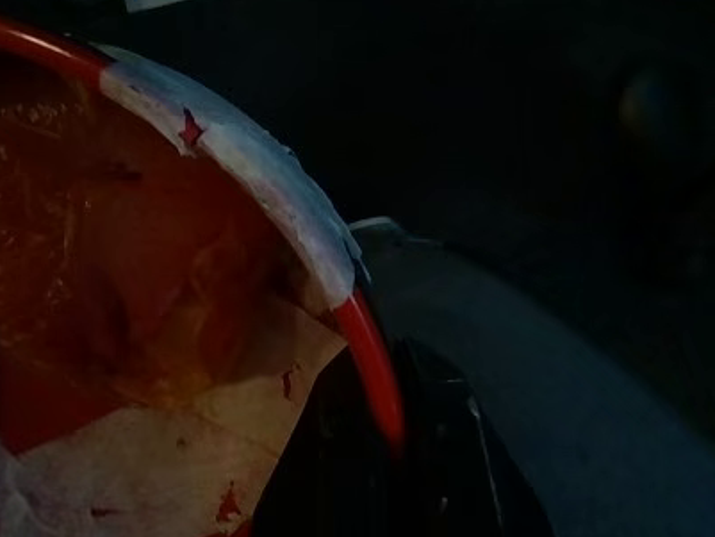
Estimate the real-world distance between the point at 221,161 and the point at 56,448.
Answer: 10.0 cm
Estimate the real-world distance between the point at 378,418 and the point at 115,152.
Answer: 6.8 cm
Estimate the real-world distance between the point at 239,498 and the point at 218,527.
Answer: 0.7 cm
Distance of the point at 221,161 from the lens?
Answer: 7.4 cm
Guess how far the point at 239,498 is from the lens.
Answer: 14.2 cm
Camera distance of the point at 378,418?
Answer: 8.0 cm
